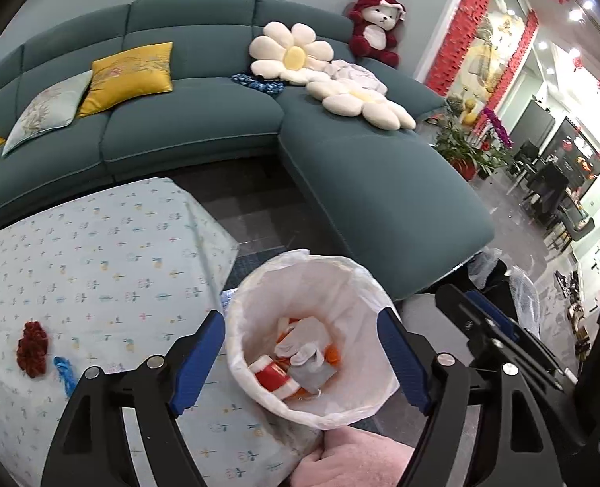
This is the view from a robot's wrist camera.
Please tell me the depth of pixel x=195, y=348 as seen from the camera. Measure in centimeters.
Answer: 9.1 centimeters
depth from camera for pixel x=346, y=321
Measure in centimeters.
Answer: 42.1 centimeters
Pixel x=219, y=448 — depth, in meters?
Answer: 0.202 meters
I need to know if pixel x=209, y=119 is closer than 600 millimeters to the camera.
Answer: no
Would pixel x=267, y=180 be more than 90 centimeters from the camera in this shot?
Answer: yes
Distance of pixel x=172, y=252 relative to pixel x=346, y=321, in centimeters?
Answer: 31.9 centimeters
